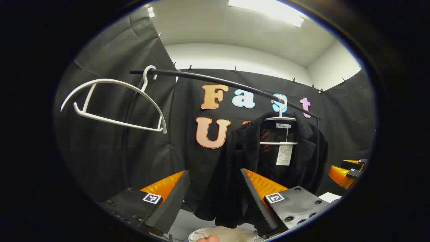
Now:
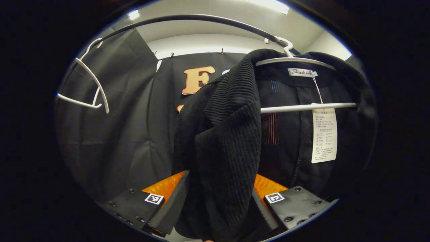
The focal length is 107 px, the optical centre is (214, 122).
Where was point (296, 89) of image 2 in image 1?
[276, 134]
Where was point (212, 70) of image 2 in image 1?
[226, 89]
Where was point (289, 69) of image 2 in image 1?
[276, 124]
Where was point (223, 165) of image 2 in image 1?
[245, 161]
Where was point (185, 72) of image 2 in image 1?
[203, 87]
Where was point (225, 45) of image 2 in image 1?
[238, 60]
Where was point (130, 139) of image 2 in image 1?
[155, 142]
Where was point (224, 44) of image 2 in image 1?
[237, 59]
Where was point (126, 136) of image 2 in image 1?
[152, 140]
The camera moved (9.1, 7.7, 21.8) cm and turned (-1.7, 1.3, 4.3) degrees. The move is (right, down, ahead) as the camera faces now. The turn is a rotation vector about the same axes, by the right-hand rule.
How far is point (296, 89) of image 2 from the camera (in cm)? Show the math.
Same point in image 1: (276, 134)
Lens distortion: too large to triangulate
Depth by eye ≈ 11.6 cm
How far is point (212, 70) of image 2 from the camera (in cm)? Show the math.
Same point in image 1: (226, 89)
Lens distortion: too large to triangulate
Depth by eye ≈ 84.7 cm
